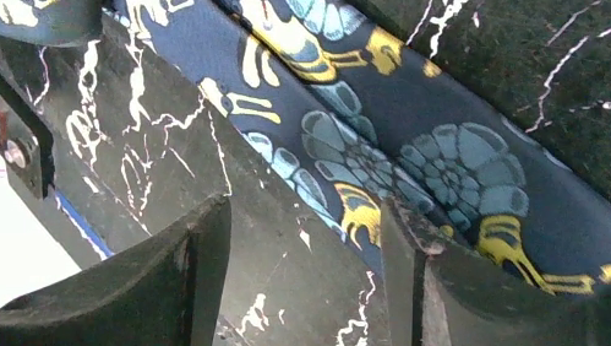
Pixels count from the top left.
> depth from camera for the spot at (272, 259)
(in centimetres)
about 21.8 centimeters
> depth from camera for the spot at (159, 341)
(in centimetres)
about 8.9 centimeters
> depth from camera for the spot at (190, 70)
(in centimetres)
about 17.1 centimeters
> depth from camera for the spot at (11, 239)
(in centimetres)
about 49.7 centimeters
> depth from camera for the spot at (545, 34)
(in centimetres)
about 10.8 centimeters
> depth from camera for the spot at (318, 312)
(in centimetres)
about 21.4 centimeters
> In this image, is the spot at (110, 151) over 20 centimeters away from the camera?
yes
